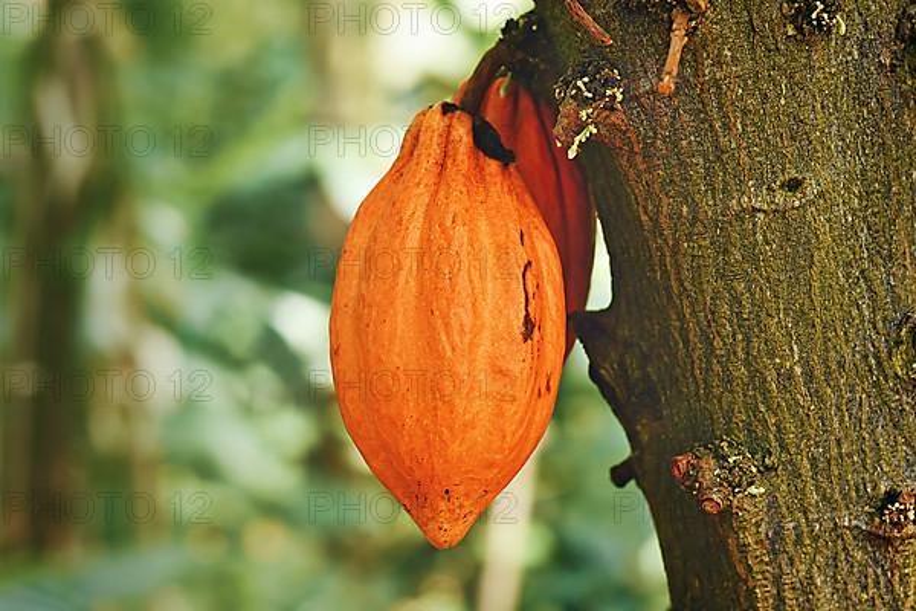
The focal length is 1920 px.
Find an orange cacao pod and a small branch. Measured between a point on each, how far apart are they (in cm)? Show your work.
Orange cacao pod: pixel (449, 324), depth: about 76.5 cm
Small branch: pixel (675, 51), depth: about 71.7 cm
Difference across the image: about 13.3 cm
Depth difference = 76.5 - 71.7 = 4.8 cm
Total distance = sqrt(difference across the image^2 + depth difference^2) = sqrt(13.3^2 + 4.8^2) = 14.1 cm
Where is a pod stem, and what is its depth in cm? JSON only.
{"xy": [484, 77], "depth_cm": 82.7}
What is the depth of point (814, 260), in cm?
73.0
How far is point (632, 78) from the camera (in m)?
0.731
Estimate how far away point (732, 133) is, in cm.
73.1
